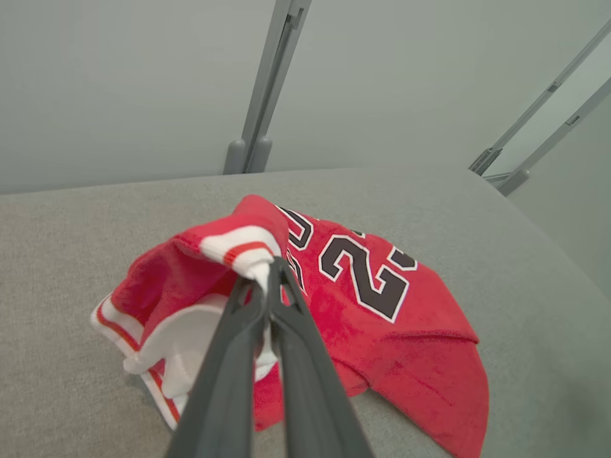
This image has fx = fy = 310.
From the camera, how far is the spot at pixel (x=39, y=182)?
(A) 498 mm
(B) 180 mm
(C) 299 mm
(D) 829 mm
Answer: A
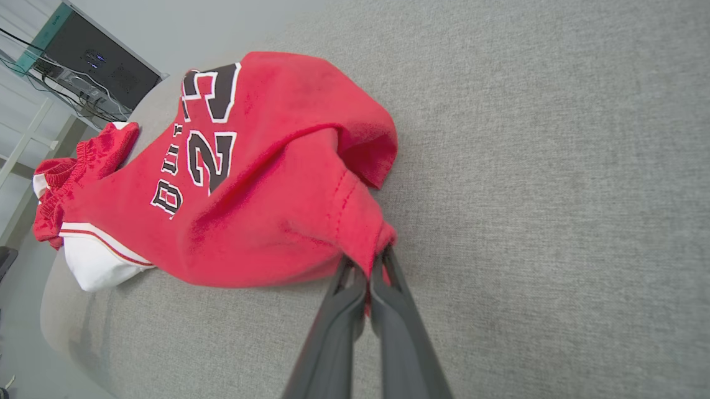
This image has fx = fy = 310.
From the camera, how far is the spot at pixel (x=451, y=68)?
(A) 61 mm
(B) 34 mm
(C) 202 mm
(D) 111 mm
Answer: C
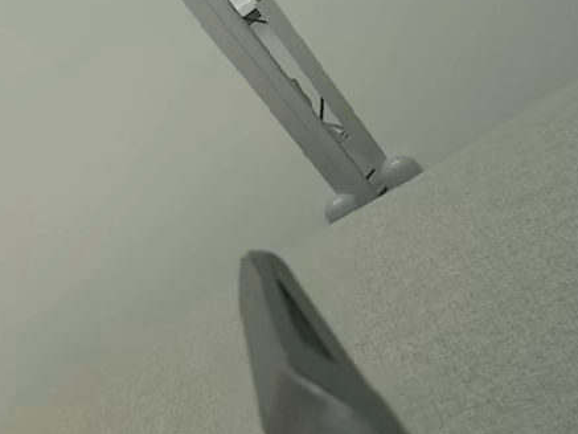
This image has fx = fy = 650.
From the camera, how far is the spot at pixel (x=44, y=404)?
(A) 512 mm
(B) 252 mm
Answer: A
